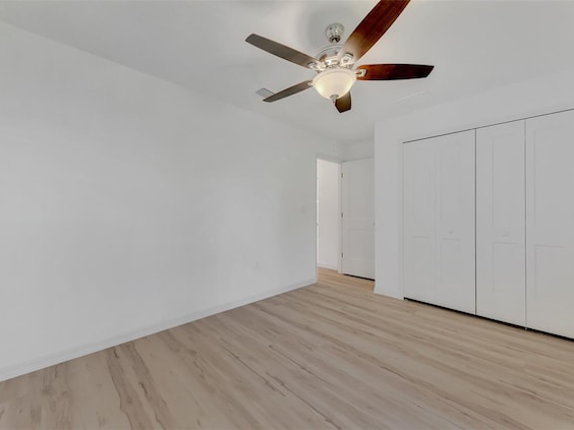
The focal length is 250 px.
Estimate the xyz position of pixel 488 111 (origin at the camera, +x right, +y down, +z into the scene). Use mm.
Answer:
(2221, -1149, 2755)

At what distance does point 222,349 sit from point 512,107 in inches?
149

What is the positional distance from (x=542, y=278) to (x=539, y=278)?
2 cm

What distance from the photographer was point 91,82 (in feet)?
6.86

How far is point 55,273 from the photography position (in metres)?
1.92

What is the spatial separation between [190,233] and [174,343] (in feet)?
3.57

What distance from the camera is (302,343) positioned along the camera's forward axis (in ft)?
7.50

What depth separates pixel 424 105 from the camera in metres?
3.08

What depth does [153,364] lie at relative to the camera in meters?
1.94

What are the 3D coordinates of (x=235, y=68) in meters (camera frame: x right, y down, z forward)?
(-0.48, -1.37, 2.29)

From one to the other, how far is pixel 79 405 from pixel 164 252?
4.20 ft

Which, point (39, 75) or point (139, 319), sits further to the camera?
point (139, 319)

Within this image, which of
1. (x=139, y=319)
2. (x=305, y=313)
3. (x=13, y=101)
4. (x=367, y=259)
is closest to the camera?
(x=13, y=101)

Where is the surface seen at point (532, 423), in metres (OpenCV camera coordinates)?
(1.40, 1.19, 1.43)

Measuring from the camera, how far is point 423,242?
10.7 ft

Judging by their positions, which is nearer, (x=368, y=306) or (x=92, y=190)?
(x=92, y=190)

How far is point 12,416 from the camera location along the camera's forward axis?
4.75 feet

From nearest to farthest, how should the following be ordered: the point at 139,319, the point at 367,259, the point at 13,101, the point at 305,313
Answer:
the point at 13,101, the point at 139,319, the point at 305,313, the point at 367,259

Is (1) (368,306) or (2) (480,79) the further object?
(1) (368,306)

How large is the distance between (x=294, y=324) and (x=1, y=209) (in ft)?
8.62

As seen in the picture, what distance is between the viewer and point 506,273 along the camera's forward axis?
2.68 m

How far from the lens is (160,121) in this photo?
2485 mm

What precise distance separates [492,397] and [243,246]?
8.55 feet
